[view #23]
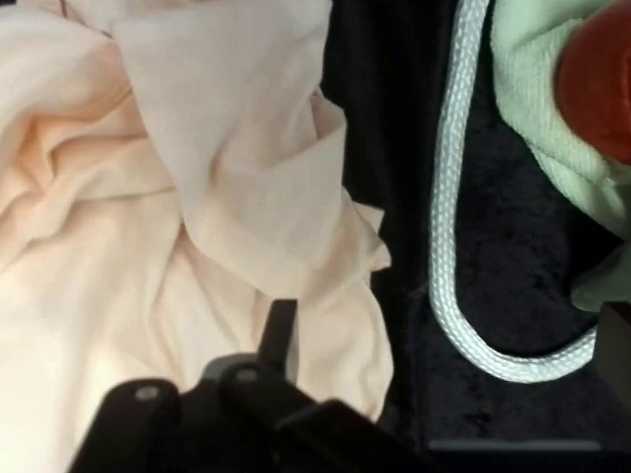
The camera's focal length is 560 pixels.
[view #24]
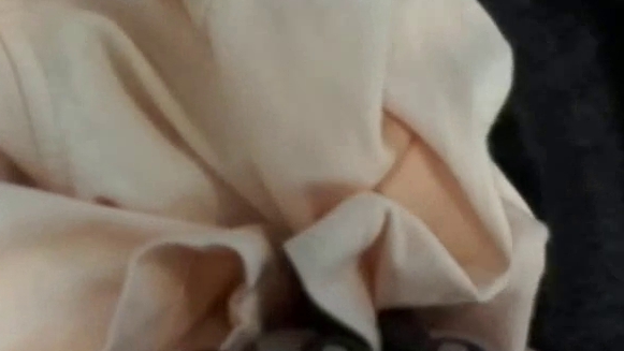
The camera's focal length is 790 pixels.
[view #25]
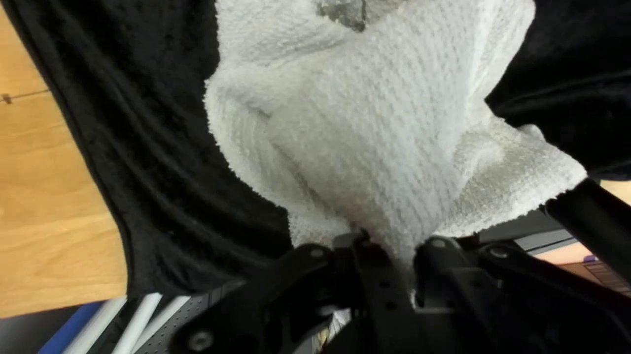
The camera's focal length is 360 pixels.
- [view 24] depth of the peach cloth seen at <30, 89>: 14 cm.
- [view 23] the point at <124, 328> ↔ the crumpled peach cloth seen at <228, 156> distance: 9 cm.
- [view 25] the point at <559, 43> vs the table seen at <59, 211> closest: The point at <559, 43>.
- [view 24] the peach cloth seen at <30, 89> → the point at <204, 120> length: 3 cm.
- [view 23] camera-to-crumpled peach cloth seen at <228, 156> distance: 23 cm.
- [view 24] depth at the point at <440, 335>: 15 cm.
